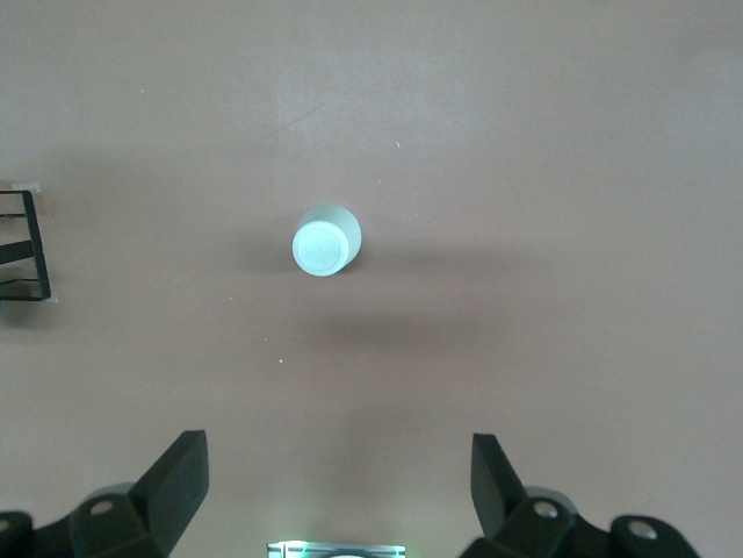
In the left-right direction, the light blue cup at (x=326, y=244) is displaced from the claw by 1.3 inches left.
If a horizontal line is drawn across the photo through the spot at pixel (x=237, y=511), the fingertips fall above it.
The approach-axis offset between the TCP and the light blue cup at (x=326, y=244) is 11.3 inches.
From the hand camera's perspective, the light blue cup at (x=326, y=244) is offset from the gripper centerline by 2.5 inches up.
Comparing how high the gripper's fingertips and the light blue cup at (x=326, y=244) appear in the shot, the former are lower.
